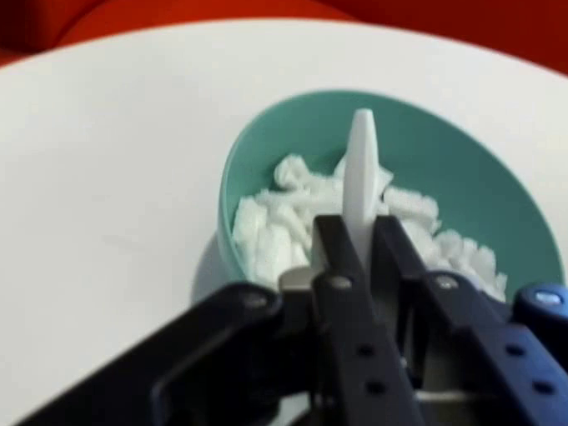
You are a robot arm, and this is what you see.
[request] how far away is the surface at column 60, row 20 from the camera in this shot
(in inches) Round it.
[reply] 32in
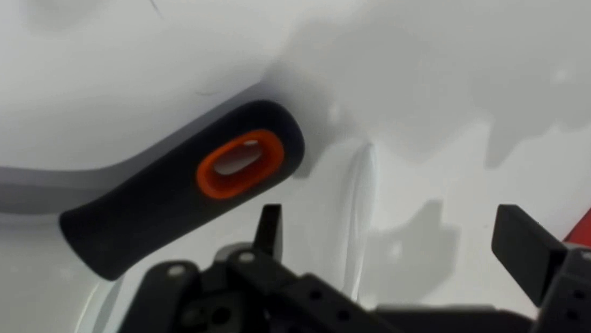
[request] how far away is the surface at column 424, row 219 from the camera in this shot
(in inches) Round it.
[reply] 8in
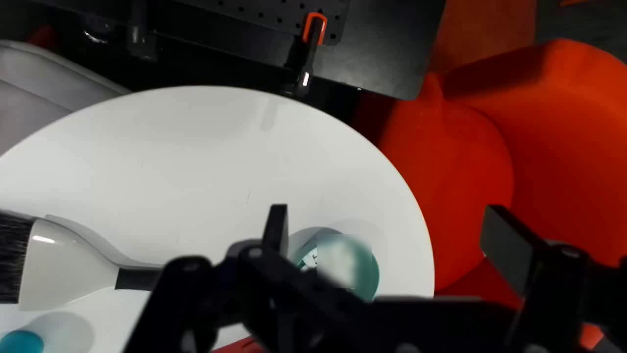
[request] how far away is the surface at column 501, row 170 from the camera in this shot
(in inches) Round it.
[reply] 47in
